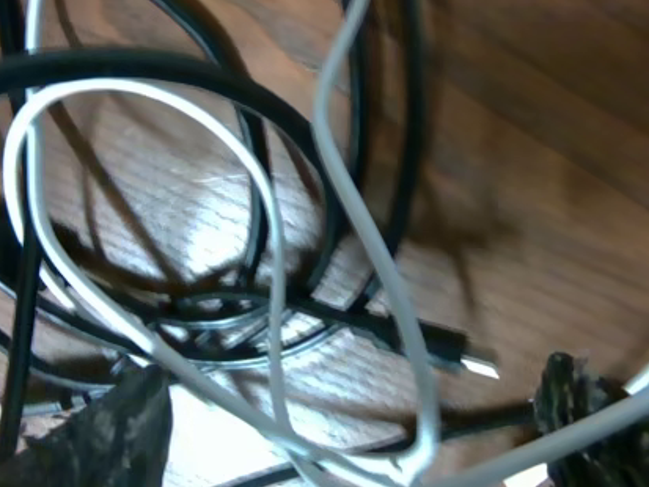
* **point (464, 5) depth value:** 0.12 meters
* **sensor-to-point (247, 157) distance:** 0.13 meters
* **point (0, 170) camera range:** 0.15 meters
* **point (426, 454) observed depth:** 0.15 meters
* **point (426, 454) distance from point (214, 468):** 0.07 meters
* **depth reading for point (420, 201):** 0.14 meters
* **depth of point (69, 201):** 0.15 meters
